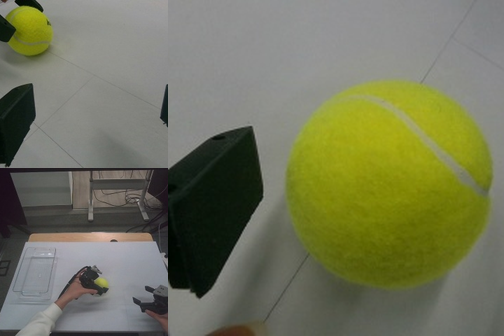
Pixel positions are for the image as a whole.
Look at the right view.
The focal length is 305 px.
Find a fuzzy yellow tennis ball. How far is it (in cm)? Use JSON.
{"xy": [388, 183], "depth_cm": 7.0}
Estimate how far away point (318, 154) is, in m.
0.076
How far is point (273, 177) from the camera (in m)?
0.127
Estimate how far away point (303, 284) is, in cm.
11.6
